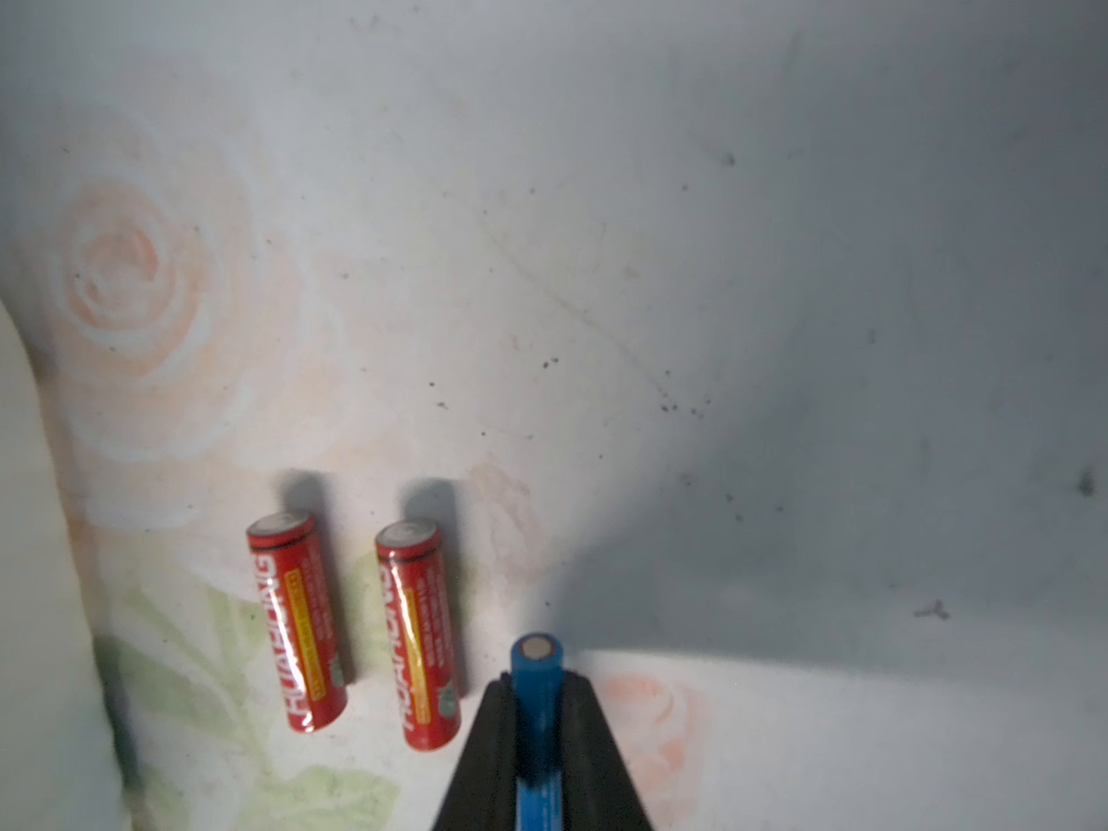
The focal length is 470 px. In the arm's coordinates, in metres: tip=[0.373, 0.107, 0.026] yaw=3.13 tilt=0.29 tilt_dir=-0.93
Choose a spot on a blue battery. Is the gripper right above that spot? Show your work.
Blue battery: at (534, 658)
Spot straight below the gripper: (524, 691)
Gap right in the picture ≈ 0.002 m
Gap up in the picture ≈ 0.011 m
Picture right, in the arm's axes = (cos(yaw), sin(yaw)) = (cos(3.13), sin(3.13)) = (-1.000, 0.012)
Picture up, in the arm's axes = (-sin(yaw), cos(yaw)) = (-0.012, -1.000)
Move = gap right × picture right + gap up × picture up = 0.002 × (-1.000, 0.012) + 0.011 × (-0.012, -1.000) = (-0.002, -0.011) m
Target = tip + move = (0.373, 0.107) + (-0.002, -0.011) = (0.371, 0.096) m
Distance to move = √((-0.002)² + (-0.011)²) = 0.011 m
Lined up (within 0.02 m)? 0.011 < 0.02, so yes
